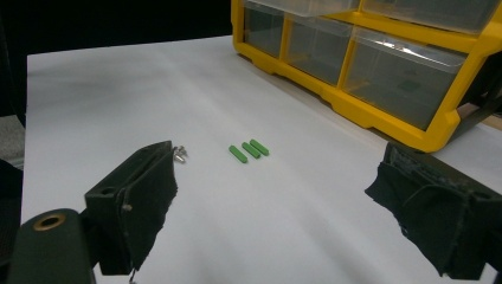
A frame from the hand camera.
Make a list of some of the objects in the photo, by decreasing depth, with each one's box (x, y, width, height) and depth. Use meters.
- green plastic peg: [250, 140, 20, 16]; 0.265 m
- yellow drawer organizer: [232, 0, 270, 153]; 0.256 m

